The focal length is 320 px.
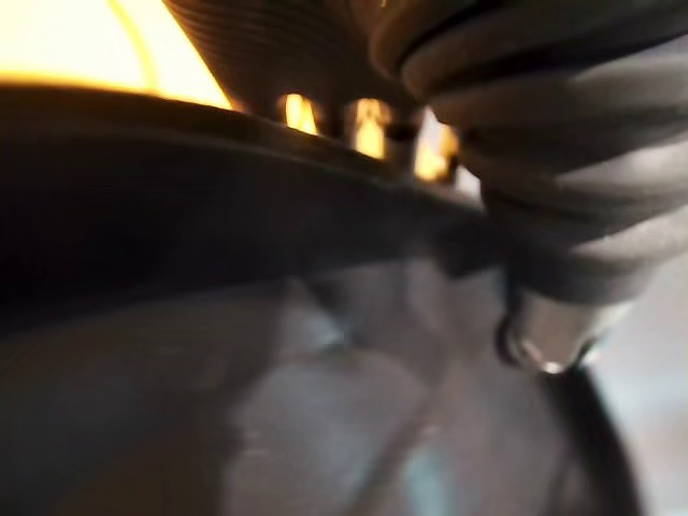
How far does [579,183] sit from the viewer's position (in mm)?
70

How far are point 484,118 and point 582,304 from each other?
0.052m

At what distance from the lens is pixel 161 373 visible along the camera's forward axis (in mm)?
72

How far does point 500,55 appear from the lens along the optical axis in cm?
6.2

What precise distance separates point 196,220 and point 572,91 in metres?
0.080

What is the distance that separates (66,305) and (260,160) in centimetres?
5.1

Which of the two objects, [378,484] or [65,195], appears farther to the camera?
[378,484]

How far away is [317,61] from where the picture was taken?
0.579 ft

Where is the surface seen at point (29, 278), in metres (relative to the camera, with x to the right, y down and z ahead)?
(-0.063, 0.002, 0.063)

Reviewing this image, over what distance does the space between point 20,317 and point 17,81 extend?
46 millimetres

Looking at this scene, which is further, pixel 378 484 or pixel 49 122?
pixel 378 484

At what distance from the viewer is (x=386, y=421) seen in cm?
9.6

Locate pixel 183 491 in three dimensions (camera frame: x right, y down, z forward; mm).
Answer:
(-34, 45, 65)

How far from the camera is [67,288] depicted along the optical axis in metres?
0.067

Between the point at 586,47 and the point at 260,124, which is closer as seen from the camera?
the point at 586,47

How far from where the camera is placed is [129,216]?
0.070 m

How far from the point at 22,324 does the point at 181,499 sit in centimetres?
4.6

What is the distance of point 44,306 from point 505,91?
0.101 meters

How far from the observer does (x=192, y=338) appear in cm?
7.8

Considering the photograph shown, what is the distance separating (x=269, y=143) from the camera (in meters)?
0.077

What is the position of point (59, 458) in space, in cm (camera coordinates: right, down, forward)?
(-5.3, 3.5, 5.9)
